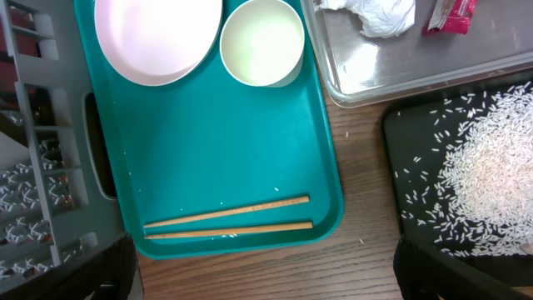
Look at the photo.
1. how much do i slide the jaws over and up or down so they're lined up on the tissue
Shift 4.0 inches right and 3.2 inches up.
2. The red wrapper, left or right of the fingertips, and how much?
It's 6.2 inches right.
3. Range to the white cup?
Its depth is about 9.6 inches.
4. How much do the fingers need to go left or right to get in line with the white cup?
Best guess: 0.1 inches left.
